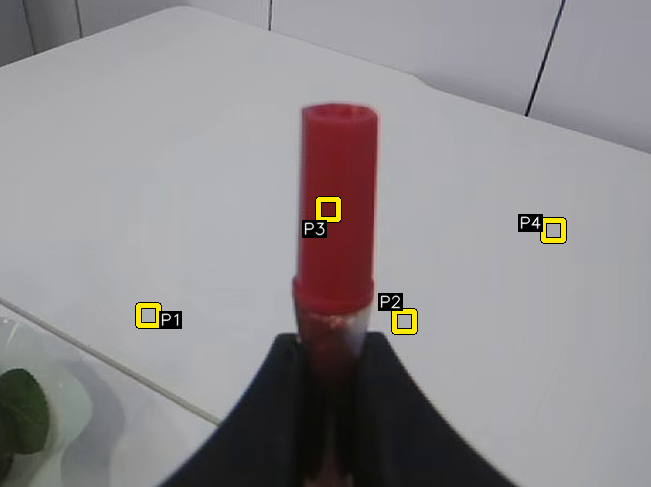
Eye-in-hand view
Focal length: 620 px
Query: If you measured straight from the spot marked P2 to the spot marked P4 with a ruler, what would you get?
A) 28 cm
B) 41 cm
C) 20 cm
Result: C
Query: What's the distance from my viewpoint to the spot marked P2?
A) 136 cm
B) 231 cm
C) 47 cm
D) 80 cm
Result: C
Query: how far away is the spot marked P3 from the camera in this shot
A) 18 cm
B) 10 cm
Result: B
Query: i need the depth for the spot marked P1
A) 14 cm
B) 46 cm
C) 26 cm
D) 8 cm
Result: B
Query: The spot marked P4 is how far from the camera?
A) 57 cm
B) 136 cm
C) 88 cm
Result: A
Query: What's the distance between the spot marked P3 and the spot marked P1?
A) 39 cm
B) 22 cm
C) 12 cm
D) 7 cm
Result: A
